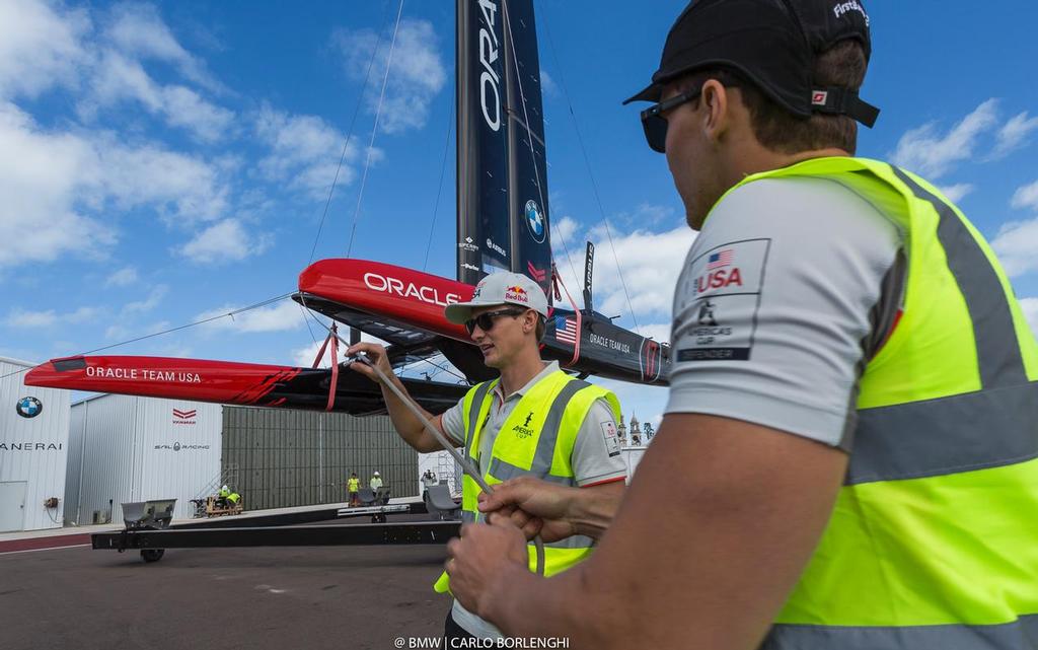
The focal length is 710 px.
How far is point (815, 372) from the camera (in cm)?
60.2
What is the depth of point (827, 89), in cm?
76.2
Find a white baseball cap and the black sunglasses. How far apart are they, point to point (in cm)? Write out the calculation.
White baseball cap: at (501, 296), depth ≈ 187.6 cm
Black sunglasses: at (659, 122), depth ≈ 99.0 cm
Gap across the image ≈ 32.0 cm
Depth gap = 187.6 − 99.0 = 88.6 cm
Total distance = √(gap across the image² + depth gap²) = √(32.0² + 88.6²) = 94.2 cm
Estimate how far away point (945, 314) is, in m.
0.642
